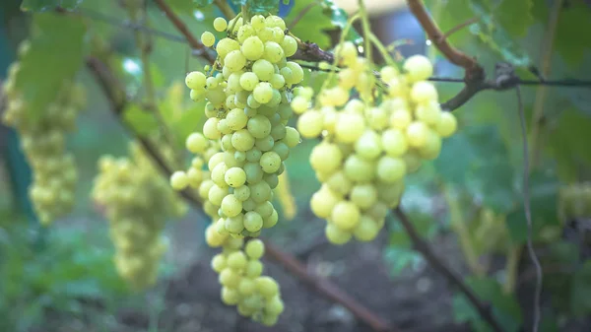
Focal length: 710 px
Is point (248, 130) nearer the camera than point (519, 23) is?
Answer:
Yes
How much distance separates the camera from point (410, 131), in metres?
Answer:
That's 0.442 m.
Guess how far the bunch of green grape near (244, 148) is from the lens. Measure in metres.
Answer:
It's 0.482 m away.
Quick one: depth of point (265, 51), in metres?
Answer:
It's 0.480 m away.
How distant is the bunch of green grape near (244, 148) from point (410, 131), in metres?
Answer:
0.113 m or so.
